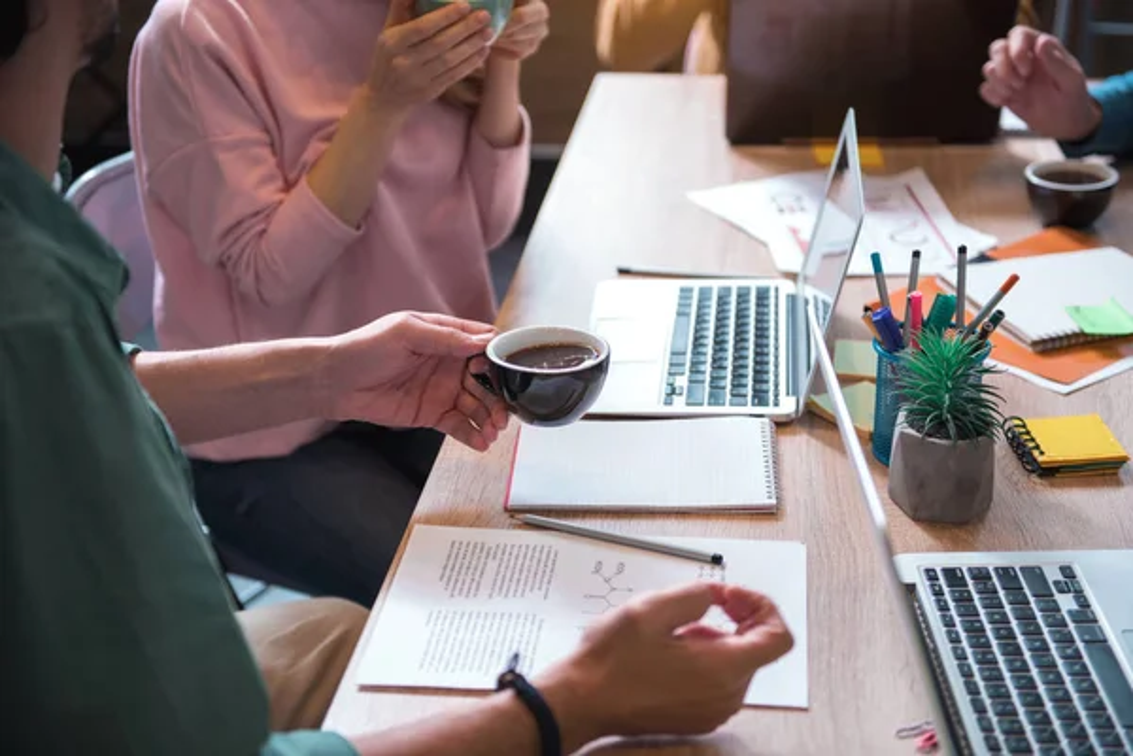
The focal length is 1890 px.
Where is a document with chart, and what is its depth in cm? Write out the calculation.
Pixel: (556, 605)
Edges: (378, 613), (805, 594)
Size in the image = √((805 - 378)² + (613 - 594)²) = 427 px
Actual size ≈ 29.8 cm
Depth = focal length × actual size / size in the image = 1890 × 29.8 / 427 = 131.9 cm
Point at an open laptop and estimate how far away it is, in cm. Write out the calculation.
Pixel: (727, 322)
Edges: (591, 412), (863, 216)
Size in the image = √((863 - 591)² + (412 - 216)²) = 335 px
Actual size ≈ 28.6 cm
Depth = focal length × actual size / size in the image = 1890 × 28.6 / 335 = 161.4 cm
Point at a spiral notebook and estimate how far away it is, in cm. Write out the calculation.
Pixel: (646, 465)
Edges: (512, 469), (777, 463)
Size in the image = √((777 - 512)² + (469 - 463)²) = 265 px
Actual size ≈ 20.3 cm
Depth = focal length × actual size / size in the image = 1890 × 20.3 / 265 = 144.8 cm
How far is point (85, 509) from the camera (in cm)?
103.2
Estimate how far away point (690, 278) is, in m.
1.768
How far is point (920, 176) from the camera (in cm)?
200.1
